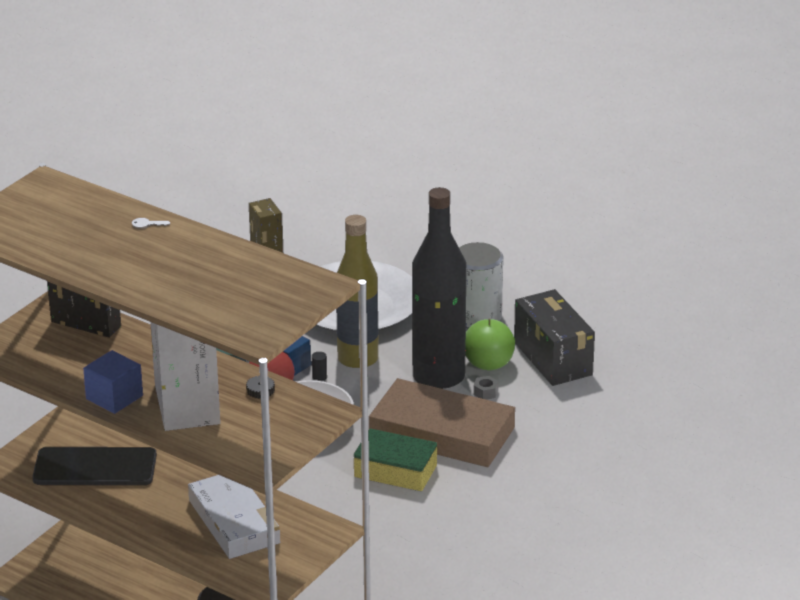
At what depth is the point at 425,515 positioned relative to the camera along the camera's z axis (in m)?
3.182

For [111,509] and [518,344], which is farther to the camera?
[518,344]

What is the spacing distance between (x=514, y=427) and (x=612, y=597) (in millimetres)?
376

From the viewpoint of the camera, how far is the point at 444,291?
3.333 m

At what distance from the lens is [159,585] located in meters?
3.053

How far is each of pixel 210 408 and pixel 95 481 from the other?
10.71 inches

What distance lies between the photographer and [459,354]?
3.406 m

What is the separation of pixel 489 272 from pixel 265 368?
3.225 feet

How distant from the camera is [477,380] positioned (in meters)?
3.410

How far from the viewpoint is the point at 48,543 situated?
312.4 cm

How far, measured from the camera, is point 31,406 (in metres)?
3.392

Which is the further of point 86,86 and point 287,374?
point 86,86

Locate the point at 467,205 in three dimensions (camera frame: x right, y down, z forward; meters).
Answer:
(0.108, -0.151, 3.843)

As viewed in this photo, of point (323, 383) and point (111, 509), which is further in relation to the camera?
point (323, 383)

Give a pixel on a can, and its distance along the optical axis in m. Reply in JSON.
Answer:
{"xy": [483, 282], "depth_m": 3.499}

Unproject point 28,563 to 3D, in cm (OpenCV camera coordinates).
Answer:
(-47.6, 33.8, 309.1)

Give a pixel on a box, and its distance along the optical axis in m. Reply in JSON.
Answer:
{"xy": [445, 420], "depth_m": 3.297}

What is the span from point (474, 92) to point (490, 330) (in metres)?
0.836

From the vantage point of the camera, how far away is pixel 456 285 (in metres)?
3.336
